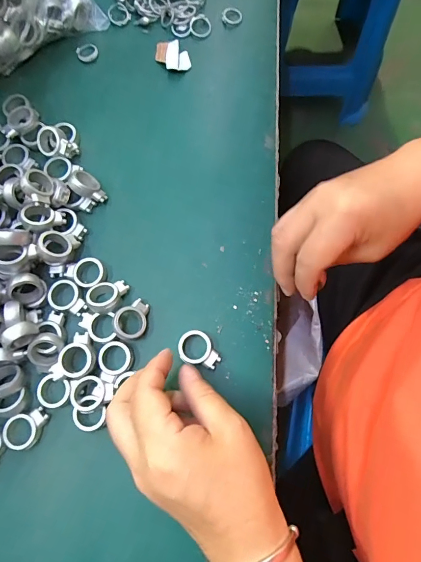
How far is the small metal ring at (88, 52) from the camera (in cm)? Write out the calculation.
Edge pixels: (76, 53), (99, 53)
Real size ~ 2.3 cm
Apparent size = 99 - 76 = 23 px
Focal length ~ 370 px
Depth = focal length * real size / apparent size = 370 * 2.3 / 23 = 37.0 cm
